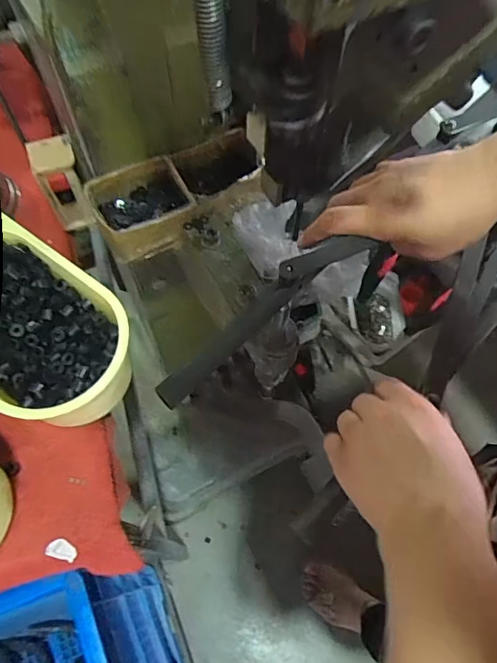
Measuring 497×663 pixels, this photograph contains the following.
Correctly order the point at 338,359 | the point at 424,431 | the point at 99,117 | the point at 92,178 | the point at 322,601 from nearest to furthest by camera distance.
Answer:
1. the point at 424,431
2. the point at 99,117
3. the point at 92,178
4. the point at 322,601
5. the point at 338,359

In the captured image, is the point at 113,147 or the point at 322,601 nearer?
the point at 113,147

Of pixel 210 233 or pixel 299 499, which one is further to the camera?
pixel 299 499

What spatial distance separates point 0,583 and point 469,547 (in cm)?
43.7

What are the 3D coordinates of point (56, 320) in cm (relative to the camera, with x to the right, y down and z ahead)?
(-20.7, -1.2, 50.7)

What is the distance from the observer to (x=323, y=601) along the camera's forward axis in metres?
1.18

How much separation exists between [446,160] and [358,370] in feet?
4.21

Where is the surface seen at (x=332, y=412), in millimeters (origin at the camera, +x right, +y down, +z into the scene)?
(270, 259, 1511)

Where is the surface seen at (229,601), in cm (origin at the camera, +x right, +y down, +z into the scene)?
(-5.0, 70.7, 123.2)

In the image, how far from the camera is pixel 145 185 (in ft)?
1.90

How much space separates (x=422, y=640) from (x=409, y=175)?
0.30m

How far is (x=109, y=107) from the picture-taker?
479 millimetres

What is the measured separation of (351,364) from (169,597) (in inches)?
34.53

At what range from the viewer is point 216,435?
1.34 meters

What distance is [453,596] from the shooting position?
0.24 metres

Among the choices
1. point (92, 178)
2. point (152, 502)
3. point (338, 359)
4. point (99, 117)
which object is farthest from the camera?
point (338, 359)

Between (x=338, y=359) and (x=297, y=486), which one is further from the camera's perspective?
(x=338, y=359)

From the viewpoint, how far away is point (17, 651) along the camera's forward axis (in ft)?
3.35

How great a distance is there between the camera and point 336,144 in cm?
25.0

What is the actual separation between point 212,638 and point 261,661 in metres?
0.14

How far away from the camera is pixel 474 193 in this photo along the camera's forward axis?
0.33m

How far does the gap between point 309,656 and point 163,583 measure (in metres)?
0.42

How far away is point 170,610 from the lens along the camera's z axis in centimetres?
114.3
